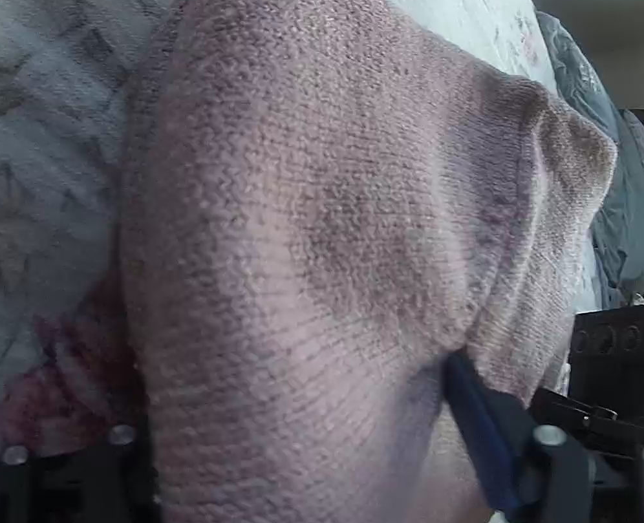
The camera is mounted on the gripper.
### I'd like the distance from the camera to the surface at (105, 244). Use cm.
Roughly 8.4 cm.

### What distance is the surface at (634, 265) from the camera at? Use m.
Roughly 0.789 m from the viewpoint.

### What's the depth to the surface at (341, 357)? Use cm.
About 9.0 cm from the camera.

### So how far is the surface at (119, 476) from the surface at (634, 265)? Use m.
It's about 1.112 m.

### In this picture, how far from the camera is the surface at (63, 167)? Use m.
I'd estimate 0.073 m.

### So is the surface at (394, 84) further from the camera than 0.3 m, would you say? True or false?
false

